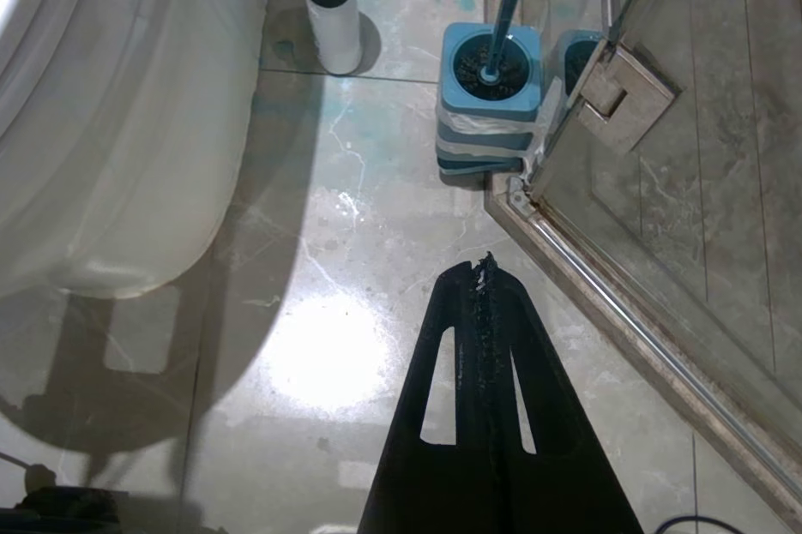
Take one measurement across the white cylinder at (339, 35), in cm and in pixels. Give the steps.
Physical size ≈ 5.7 cm
Endpoints: (314, 38), (360, 34)
Apparent size = √((360 − 314)² + (38 − 34)²) = 46 px
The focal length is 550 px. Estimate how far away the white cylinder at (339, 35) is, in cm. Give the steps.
Distance from the camera = focal length × physical size / apparent size = 550 × 5.7 / 46 = 68.2 cm
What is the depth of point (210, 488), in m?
0.614
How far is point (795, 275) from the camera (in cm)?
43.5
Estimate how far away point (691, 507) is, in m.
0.620
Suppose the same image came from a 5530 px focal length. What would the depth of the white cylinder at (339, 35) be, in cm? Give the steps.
Distance from the camera = focal length × physical size / apparent size = 5530 × 5.7 / 46 = 685.2 cm
